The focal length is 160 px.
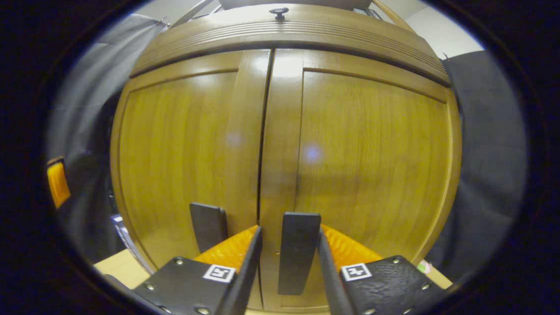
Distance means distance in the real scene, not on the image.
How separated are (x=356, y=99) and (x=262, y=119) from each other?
96 millimetres

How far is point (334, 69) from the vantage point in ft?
0.454

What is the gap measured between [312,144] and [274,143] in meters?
0.035

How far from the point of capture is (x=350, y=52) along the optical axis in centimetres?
13.8

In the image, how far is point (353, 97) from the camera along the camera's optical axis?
138 millimetres

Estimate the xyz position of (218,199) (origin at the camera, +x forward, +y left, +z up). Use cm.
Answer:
(14.9, 6.3, -4.7)

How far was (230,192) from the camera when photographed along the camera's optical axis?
0.146 meters

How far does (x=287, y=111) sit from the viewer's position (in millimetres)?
141

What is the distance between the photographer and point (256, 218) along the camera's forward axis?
0.145 meters

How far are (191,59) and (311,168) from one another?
212 millimetres

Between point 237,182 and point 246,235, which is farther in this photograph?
point 237,182

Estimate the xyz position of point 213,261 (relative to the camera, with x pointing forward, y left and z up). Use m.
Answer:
(0.073, 0.043, -0.072)

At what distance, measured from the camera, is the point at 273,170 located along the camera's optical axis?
14.2 cm

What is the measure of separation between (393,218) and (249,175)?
17.1 centimetres

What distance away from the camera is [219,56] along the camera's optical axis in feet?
0.480

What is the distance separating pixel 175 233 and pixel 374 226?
0.248 meters

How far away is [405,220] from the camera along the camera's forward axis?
138 millimetres

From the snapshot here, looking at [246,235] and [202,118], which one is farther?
[202,118]

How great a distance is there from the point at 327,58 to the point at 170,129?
0.199m

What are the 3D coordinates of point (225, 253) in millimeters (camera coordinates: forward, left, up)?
(85, 38, -73)
